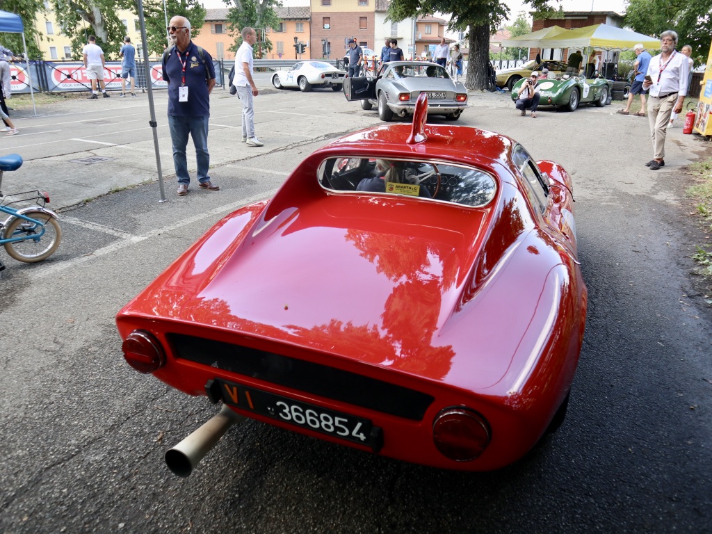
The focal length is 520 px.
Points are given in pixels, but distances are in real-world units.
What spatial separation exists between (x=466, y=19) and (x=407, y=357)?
20.9 meters

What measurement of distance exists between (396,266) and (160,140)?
930 centimetres

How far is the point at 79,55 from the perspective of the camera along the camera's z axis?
1419 inches

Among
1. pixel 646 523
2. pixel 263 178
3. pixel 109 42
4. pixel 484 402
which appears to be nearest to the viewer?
pixel 484 402

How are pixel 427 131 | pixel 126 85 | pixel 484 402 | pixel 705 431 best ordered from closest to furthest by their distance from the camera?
1. pixel 484 402
2. pixel 705 431
3. pixel 427 131
4. pixel 126 85

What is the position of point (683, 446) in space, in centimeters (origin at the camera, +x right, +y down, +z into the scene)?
(146, 80, 234)

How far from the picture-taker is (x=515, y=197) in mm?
2521

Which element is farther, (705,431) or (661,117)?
(661,117)

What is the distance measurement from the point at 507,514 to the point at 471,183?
1568 millimetres

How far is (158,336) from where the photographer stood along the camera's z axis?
6.57ft

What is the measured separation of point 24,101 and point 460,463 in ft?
62.7

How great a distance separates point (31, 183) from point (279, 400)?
6.54 m

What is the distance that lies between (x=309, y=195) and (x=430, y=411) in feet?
4.90

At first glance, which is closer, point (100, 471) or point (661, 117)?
point (100, 471)

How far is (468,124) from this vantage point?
1245cm

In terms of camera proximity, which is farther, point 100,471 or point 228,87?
point 228,87

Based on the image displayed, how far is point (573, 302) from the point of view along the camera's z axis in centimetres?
216

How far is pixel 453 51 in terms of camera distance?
2362 cm

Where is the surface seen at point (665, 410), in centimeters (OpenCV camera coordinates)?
(153, 71, 259)

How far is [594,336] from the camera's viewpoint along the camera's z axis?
3275mm

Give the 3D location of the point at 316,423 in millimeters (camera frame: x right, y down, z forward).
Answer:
(-143, 557, 1860)

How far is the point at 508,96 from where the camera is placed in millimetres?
19531

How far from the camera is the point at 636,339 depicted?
128 inches
